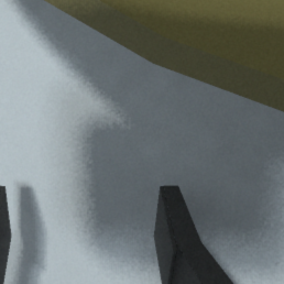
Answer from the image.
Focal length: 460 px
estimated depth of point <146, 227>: 14.1 cm
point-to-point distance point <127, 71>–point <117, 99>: 0.9 cm
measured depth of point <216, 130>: 12.5 cm
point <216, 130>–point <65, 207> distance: 5.4 cm
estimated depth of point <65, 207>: 14.6 cm
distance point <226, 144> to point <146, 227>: 3.6 cm
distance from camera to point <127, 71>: 12.5 cm
